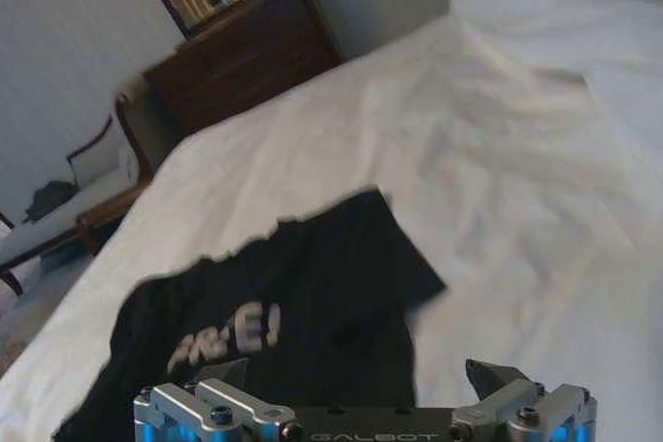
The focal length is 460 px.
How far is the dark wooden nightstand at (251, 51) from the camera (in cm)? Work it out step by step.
True size ≈ 112.8 cm
Edges: (161, 96), (318, 18)
Size in pixels = √((318 - 161)² + (96 - 18)²) = 175 px
Depth = focal length × true size / size in pixels = 460 × 112.8 / 175 = 296.5 cm
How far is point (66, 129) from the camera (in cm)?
357.8
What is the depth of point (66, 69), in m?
3.324
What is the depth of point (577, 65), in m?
0.603
